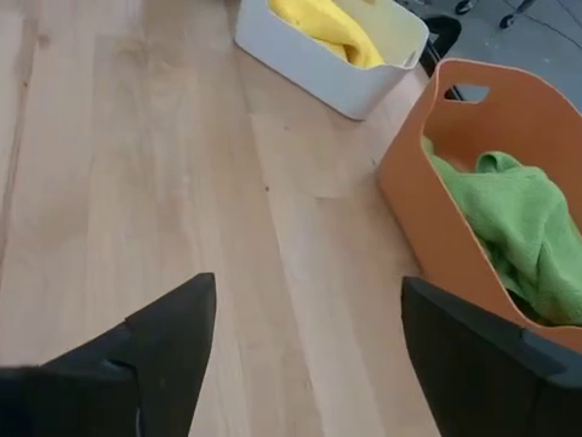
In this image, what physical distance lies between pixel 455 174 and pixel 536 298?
4.41 inches

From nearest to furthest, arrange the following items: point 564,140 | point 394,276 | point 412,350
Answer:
point 412,350
point 394,276
point 564,140

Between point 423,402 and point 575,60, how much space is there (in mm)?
4394

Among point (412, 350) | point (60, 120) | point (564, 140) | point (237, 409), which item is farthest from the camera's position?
point (564, 140)

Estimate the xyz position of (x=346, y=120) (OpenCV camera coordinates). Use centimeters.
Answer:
(6.0, -10.7, 43.4)

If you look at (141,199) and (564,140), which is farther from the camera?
(564,140)

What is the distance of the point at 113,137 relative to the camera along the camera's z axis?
30.2 centimetres

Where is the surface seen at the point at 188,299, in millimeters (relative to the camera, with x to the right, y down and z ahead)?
(-22, 18, 84)

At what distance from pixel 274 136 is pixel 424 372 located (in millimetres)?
310

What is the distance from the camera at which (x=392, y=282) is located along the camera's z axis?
0.339 meters

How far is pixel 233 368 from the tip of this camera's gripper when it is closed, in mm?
163

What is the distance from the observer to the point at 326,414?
0.256 metres

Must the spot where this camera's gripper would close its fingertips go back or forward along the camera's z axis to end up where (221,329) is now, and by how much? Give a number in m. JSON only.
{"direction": "forward", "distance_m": 0.148}

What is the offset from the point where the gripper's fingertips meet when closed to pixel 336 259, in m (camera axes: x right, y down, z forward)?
(0.031, 0.015, 0.218)

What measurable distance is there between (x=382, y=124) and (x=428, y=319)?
398 mm

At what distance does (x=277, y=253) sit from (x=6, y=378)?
0.902 ft

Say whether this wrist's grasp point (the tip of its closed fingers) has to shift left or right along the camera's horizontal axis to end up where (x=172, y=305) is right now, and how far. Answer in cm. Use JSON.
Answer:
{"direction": "left", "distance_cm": 3.0}

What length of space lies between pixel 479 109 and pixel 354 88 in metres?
0.128

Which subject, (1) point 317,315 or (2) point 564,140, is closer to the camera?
(1) point 317,315

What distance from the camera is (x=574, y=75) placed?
133.82 inches

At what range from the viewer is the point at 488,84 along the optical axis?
38.2cm

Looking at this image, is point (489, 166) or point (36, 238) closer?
point (36, 238)

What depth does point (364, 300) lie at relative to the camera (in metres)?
0.317

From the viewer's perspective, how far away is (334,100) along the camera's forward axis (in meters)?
0.425

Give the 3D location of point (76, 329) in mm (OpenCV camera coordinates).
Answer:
(-125, 65, 222)

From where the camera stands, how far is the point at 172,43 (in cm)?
38.9

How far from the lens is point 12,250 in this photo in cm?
23.0
